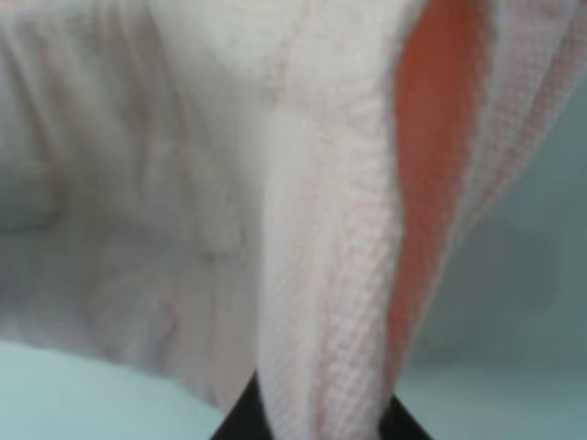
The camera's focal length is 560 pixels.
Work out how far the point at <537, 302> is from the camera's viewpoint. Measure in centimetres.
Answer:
15.0 cm.
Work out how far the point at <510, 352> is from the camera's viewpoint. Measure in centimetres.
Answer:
15.6 cm.
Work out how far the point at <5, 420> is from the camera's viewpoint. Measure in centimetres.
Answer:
21.8 cm.
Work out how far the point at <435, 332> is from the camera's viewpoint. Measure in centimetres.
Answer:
16.0 cm.
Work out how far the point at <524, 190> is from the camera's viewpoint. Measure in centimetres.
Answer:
14.1 cm.
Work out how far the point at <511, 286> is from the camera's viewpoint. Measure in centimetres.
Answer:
15.0 cm.
